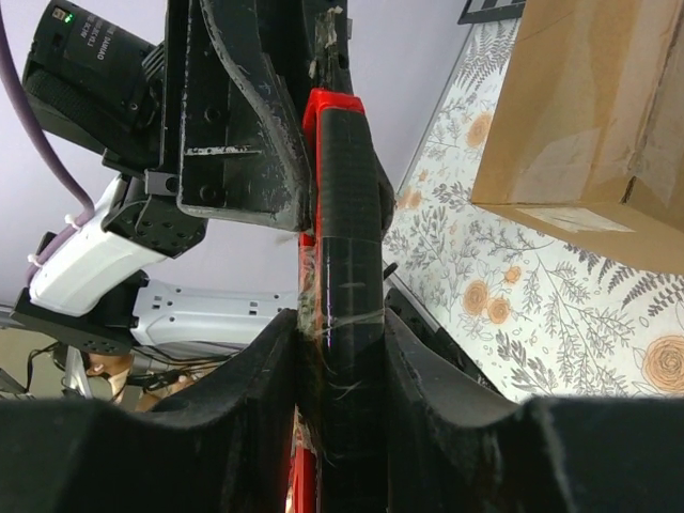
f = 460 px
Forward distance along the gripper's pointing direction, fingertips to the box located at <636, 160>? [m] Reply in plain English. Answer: The axial distance from the jaws to the box located at <636, 160> is 0.081 metres.
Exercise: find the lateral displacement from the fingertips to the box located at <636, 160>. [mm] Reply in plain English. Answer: The arm's lateral step to align the jaws with the box located at <636, 160> is 131 millimetres to the right.
